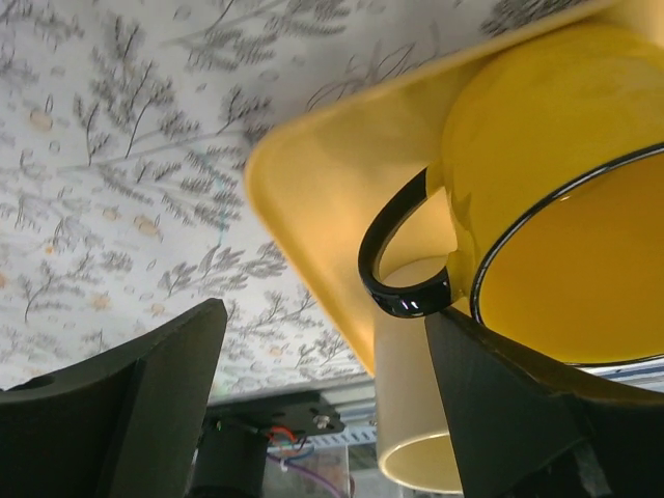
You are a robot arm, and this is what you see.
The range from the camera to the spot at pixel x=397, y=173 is 19 centimetres.
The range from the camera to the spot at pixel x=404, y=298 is 13 centimetres.
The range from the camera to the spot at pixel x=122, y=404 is 8 centimetres.
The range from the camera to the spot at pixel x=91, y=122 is 18 centimetres.
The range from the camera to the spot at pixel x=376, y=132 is 17 centimetres.
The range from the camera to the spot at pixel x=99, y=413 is 7 centimetres.
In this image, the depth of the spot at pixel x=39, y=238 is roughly 23 centimetres.
